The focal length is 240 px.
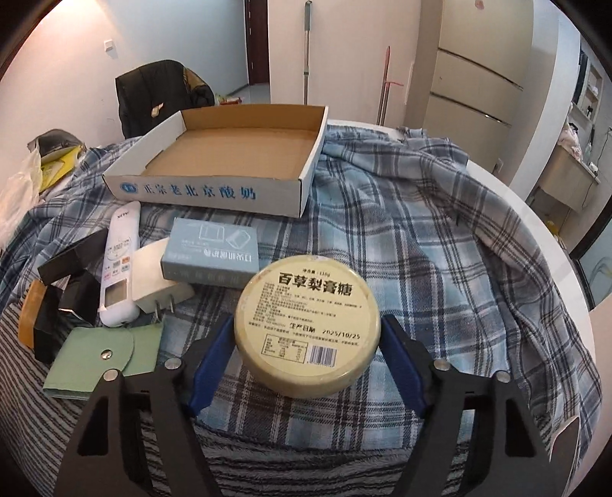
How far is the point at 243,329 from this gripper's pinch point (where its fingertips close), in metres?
0.044

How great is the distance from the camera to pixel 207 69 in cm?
212.9

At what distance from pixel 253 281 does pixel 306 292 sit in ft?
0.084

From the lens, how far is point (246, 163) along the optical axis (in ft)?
0.816

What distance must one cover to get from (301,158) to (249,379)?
22.4 cm

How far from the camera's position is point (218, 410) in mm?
109

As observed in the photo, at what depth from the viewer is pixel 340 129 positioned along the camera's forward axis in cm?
31.8

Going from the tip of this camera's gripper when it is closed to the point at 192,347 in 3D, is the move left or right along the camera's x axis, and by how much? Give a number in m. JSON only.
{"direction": "left", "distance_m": 0.046}

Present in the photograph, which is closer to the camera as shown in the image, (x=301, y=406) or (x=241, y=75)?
(x=301, y=406)

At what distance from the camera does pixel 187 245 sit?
0.446 ft

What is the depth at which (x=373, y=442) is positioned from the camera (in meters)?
0.098

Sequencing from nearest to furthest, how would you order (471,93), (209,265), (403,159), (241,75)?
1. (209,265)
2. (403,159)
3. (471,93)
4. (241,75)

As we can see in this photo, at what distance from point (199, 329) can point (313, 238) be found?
11.1 cm

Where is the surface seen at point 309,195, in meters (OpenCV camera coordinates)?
(0.004, -0.057, 0.218)

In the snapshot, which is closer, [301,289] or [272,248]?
[301,289]

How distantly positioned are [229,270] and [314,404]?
9.4cm

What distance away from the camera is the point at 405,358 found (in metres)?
0.078

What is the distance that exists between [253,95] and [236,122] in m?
3.432

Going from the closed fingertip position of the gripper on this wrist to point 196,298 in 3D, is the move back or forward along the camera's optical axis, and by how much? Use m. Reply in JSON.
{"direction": "forward", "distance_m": 0.026}

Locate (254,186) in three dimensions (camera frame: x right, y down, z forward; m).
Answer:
(-0.038, -0.052, 0.170)

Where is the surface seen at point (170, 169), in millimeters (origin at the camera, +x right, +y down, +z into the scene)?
(-171, -108, 249)

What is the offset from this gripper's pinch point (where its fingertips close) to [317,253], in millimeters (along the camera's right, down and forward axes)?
(9, -38, 50)

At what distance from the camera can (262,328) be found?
0.314 feet

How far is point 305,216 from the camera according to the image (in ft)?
0.660

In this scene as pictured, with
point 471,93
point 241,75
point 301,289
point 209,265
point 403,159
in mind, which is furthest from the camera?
point 241,75

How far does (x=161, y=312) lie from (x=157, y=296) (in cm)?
1.8
